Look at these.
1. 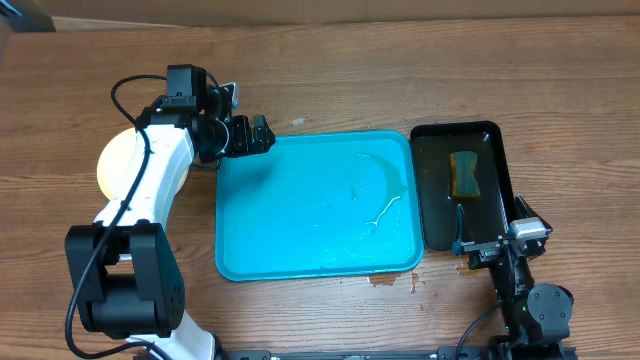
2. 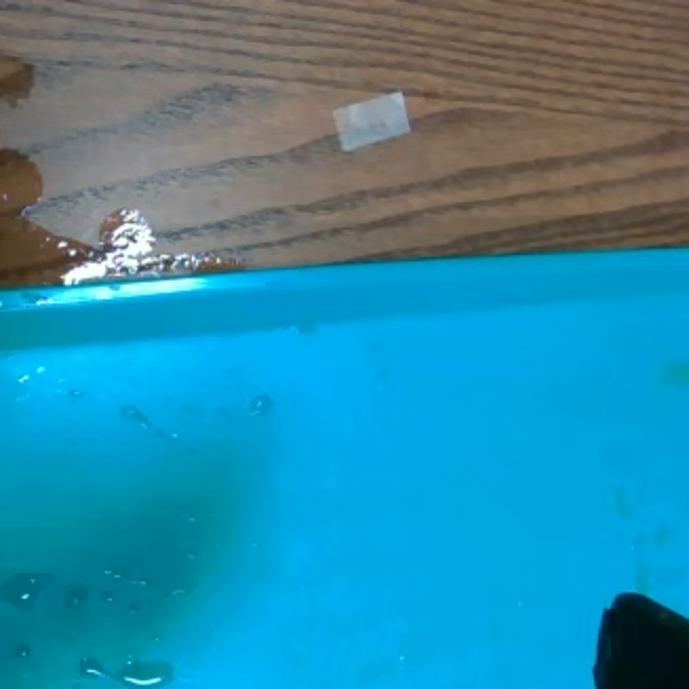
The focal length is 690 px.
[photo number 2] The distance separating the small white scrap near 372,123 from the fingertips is 6 inches.
